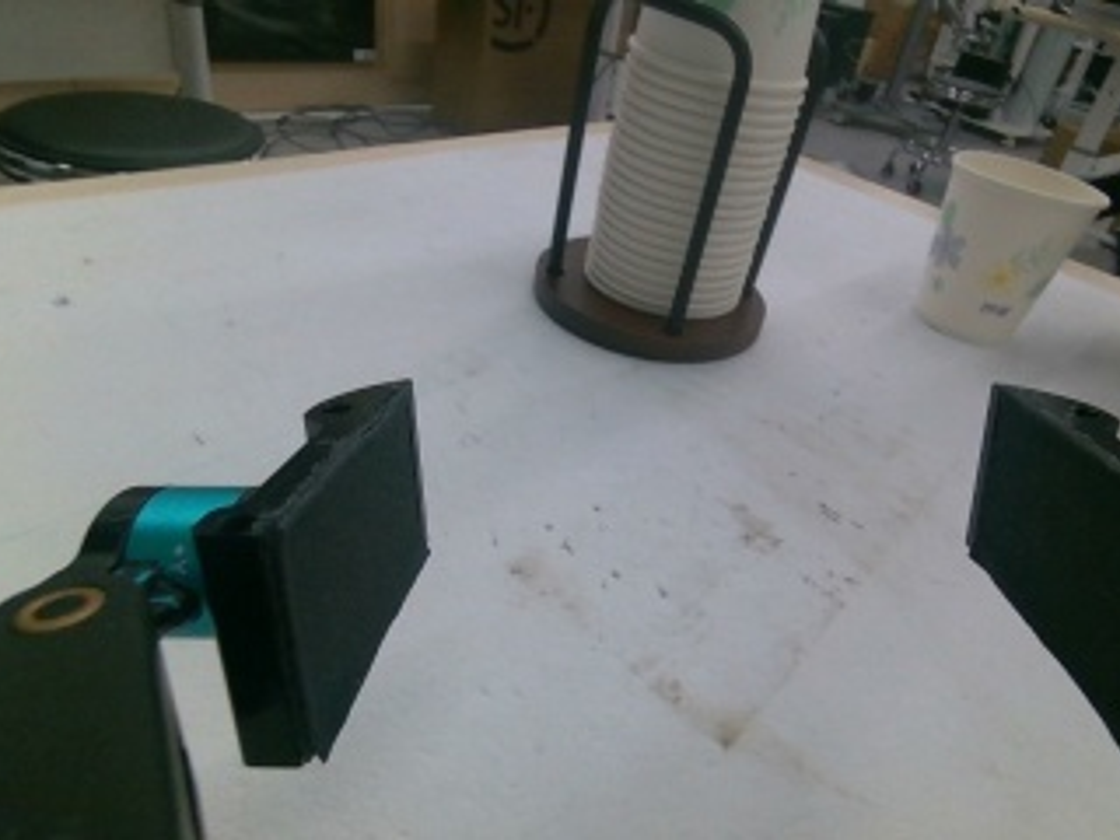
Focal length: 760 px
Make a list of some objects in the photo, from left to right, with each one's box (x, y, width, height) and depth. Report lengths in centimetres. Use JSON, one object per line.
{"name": "brown cardboard box", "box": [434, 0, 158, 133], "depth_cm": 254.4}
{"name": "black metal cup holder", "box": [536, 0, 290, 360], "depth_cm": 33.1}
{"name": "stack of paper cups", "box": [588, 0, 231, 318], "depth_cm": 27.9}
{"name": "black round stool", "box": [878, 52, 130, 144], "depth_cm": 368.8}
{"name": "white floral paper cup", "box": [917, 150, 193, 193], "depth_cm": 35.7}

